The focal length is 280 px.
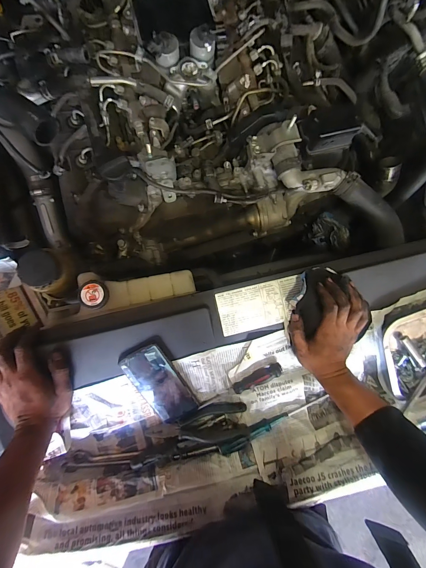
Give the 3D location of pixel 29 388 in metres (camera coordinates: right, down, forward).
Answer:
(-0.288, 0.164, 0.442)

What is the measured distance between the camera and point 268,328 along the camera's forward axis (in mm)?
517

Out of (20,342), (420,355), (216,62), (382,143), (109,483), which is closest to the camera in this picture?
(20,342)

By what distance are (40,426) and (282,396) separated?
1.374 ft

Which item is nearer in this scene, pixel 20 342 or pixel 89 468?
pixel 20 342

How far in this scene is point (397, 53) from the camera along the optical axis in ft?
2.039

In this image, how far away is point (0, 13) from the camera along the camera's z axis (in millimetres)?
485

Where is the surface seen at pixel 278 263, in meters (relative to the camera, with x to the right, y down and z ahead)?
(0.135, -0.042, 0.582)

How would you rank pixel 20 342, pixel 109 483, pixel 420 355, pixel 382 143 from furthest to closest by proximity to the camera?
pixel 382 143 → pixel 420 355 → pixel 109 483 → pixel 20 342

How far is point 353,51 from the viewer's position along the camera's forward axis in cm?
74.0

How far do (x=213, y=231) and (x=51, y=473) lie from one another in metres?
0.627

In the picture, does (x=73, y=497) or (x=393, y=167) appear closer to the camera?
(x=73, y=497)

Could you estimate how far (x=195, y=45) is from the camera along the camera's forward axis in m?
0.589

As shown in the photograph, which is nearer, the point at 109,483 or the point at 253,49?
the point at 109,483

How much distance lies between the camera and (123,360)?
481mm

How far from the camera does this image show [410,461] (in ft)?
1.354

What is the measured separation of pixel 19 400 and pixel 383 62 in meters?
0.973

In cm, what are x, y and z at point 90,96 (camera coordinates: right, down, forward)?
(-25.8, -39.5, 59.0)

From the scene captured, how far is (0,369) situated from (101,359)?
0.150 m

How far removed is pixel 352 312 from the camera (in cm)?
49.6

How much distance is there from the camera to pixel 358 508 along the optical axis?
1.559 metres

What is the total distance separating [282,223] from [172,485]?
58.0cm

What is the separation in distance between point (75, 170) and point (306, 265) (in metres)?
0.550
